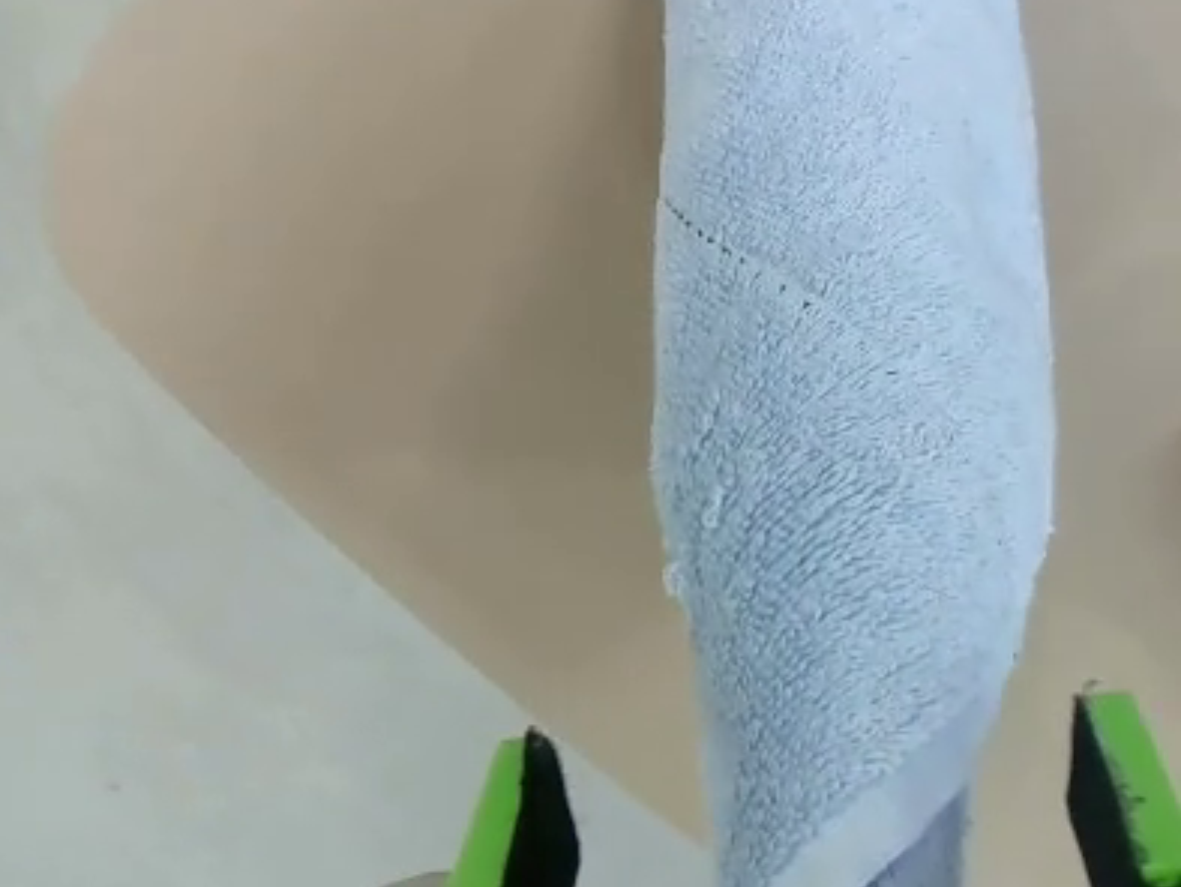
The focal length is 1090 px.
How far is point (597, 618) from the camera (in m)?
0.313
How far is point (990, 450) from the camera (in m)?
0.139
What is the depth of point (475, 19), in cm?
24.9
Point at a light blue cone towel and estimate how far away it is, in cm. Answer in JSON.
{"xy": [858, 319], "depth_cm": 14.0}
